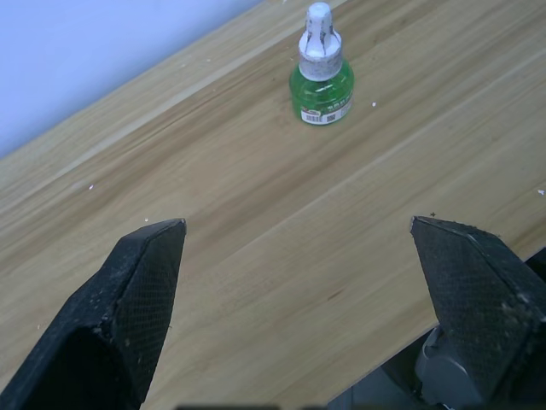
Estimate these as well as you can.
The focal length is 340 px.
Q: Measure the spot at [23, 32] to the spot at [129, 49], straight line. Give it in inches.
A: about 2.9 inches
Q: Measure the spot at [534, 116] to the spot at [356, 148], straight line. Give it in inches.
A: about 4.8 inches
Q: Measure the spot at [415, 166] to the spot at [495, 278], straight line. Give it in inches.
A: about 6.9 inches
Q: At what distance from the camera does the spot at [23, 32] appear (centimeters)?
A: about 23.8 centimeters
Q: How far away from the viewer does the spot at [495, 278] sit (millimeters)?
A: about 66 millimeters
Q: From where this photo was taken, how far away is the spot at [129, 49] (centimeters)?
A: about 28.6 centimeters
